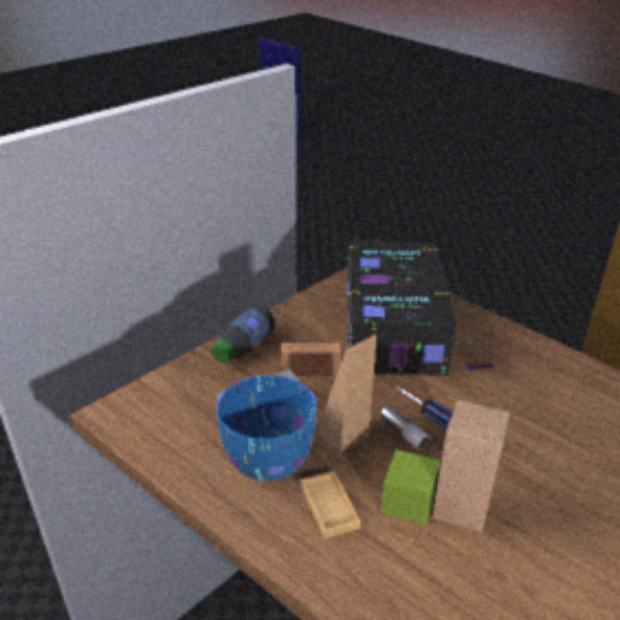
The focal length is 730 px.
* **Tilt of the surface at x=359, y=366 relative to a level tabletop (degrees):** 90
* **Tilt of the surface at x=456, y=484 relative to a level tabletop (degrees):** 90
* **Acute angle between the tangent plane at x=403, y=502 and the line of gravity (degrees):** 0
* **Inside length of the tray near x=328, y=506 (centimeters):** 7
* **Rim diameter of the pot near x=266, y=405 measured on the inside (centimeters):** 11
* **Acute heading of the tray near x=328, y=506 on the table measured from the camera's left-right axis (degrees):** 71
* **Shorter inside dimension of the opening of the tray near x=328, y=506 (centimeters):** 4
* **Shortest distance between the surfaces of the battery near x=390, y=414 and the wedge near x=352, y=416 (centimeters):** 3
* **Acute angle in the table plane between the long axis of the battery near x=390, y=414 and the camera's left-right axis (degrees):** 53
